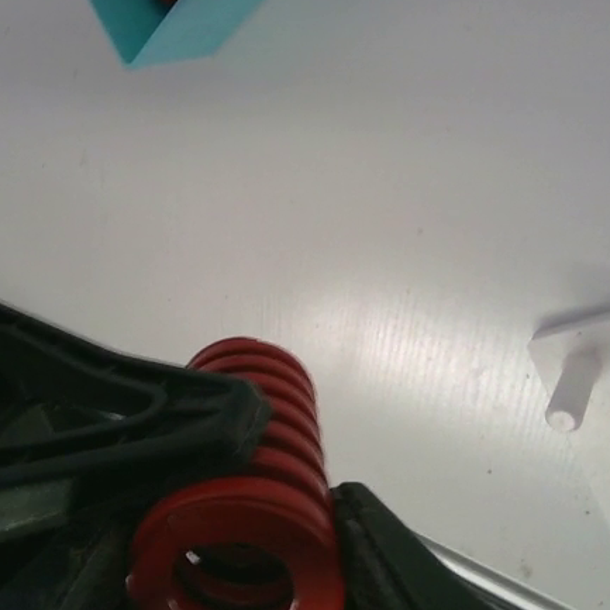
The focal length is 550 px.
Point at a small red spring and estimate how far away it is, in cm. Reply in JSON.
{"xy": [237, 569], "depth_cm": 8.2}
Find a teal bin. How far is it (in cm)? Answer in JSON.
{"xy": [214, 10], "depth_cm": 29.8}
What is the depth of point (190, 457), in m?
0.074
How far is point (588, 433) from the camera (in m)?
0.278
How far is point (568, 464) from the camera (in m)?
0.296
